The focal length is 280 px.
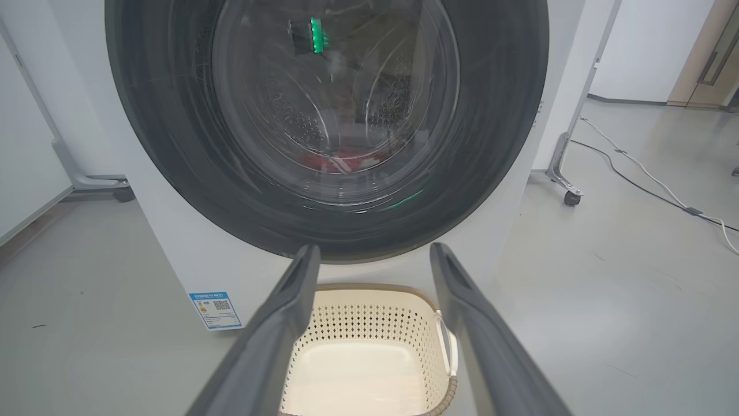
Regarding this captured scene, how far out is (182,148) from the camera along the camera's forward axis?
347mm

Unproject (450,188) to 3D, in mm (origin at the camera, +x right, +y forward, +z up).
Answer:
(117, 406, 47)

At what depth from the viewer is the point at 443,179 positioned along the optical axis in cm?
40.4

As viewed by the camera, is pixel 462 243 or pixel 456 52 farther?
pixel 462 243

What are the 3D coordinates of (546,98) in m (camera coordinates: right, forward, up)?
(0.244, 0.378, 0.168)

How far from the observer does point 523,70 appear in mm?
323

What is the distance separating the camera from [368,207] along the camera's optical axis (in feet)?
1.39

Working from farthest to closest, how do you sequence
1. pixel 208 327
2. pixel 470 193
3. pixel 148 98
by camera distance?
pixel 208 327 → pixel 470 193 → pixel 148 98

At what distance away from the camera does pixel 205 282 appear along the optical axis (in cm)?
49.1

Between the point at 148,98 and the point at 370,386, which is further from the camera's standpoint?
the point at 370,386

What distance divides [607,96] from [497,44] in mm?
3172

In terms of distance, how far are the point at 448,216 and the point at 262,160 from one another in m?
0.28

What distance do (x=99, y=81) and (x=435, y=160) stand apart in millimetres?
425

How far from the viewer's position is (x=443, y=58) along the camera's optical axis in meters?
0.35

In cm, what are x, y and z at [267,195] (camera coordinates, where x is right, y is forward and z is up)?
(-14.8, 40.7, 3.6)

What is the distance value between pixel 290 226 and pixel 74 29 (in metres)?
0.33

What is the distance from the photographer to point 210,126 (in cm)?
35.5

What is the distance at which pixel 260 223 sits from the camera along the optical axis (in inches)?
16.42

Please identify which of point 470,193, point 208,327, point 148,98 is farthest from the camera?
point 208,327

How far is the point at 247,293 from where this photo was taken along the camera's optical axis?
1.690 ft

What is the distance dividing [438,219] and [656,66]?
138.59 inches

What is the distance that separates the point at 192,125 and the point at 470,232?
45.9 cm

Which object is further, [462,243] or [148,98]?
[462,243]
